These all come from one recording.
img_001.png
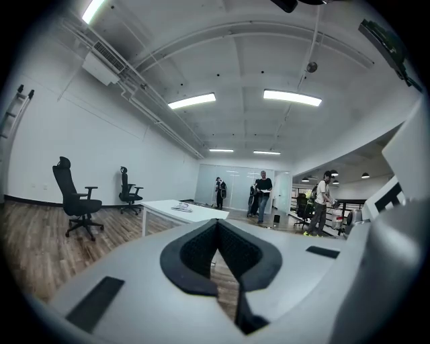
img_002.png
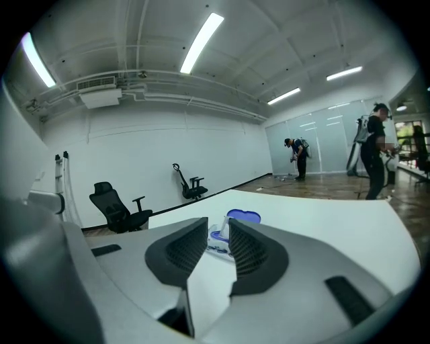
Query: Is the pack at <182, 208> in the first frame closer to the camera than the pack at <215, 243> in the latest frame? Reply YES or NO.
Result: NO.
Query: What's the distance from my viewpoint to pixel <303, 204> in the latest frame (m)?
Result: 0.3 m.
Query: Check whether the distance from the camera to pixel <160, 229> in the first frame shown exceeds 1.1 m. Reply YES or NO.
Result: YES.
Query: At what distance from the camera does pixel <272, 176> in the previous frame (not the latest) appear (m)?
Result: 4.9 m.
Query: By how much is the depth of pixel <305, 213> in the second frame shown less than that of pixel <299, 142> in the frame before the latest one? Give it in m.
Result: 3.7 m.
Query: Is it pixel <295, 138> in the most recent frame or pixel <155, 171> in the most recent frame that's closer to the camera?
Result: Pixel <155, 171> in the most recent frame.
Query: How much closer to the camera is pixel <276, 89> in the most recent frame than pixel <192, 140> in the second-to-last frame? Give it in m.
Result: 2.0 m.
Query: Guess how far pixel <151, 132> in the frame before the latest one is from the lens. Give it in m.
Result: 3.0 m.
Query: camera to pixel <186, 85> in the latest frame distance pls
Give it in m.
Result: 2.1 m.
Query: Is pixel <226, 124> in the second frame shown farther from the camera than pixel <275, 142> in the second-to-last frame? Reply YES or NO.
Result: NO.
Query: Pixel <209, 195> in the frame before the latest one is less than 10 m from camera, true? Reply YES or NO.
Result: YES.
